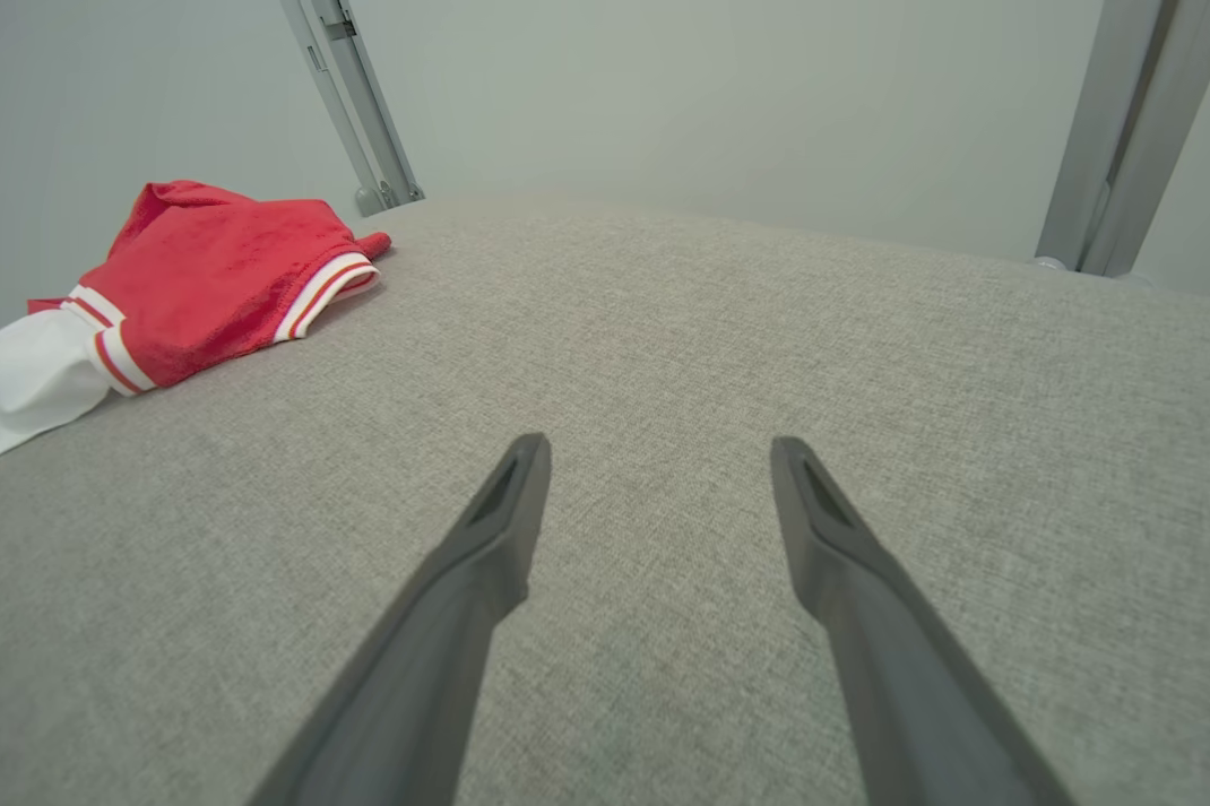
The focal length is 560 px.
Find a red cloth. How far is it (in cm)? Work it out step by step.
Position in the image: (225, 269)
Edges: (79, 314), (339, 218)
Size in the image = sqrt((339 - 79)^2 + (314 - 218)^2) = 277 px
Actual size ≈ 14.5 cm
Depth = focal length * actual size / size in the image = 560 * 14.5 / 277 = 29.3 cm
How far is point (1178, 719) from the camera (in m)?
0.101
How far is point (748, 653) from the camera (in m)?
0.126
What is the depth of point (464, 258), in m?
0.338
